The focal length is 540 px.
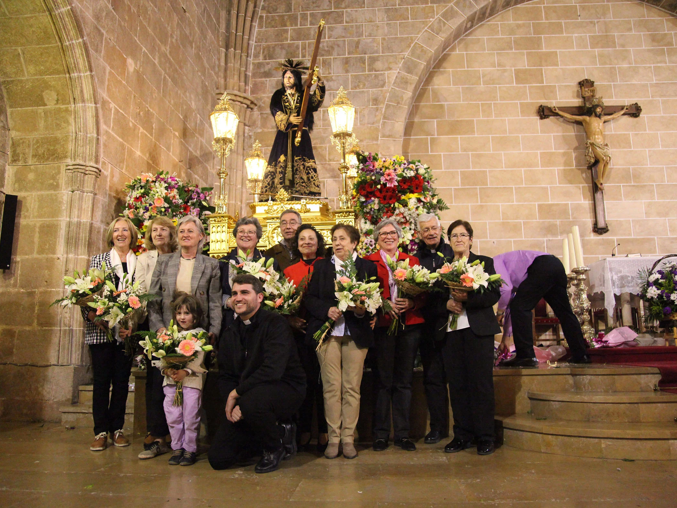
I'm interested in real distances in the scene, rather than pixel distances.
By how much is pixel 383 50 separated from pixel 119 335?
7.37 meters

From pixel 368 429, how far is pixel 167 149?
195 inches

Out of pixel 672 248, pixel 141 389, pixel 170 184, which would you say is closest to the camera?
pixel 141 389

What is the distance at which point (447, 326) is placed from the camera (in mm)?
3596

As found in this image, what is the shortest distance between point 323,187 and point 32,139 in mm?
4622

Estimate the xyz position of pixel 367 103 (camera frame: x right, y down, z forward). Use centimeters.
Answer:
(49, -257, 912)

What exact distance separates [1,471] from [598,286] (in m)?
6.58

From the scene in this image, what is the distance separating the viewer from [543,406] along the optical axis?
12.1ft

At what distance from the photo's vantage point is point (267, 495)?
250 cm

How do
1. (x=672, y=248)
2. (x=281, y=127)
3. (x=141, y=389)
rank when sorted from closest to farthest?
(x=141, y=389)
(x=281, y=127)
(x=672, y=248)

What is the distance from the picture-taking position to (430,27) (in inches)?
364

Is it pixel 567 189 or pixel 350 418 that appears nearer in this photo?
pixel 350 418

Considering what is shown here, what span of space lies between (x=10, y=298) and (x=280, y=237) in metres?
2.72

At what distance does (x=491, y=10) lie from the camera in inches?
383

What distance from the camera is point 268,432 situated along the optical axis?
9.96 feet

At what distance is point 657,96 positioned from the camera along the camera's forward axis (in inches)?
373

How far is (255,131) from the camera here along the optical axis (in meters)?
9.35

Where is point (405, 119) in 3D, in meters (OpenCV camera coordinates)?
(1.13, -2.28, 9.07)

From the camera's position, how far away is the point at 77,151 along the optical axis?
5253 millimetres

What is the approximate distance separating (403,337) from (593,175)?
7.03 m

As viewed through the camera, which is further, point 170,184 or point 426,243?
point 170,184

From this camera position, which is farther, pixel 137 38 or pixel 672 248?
pixel 672 248

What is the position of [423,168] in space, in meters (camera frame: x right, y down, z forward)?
(0.87, -0.87, 5.49)
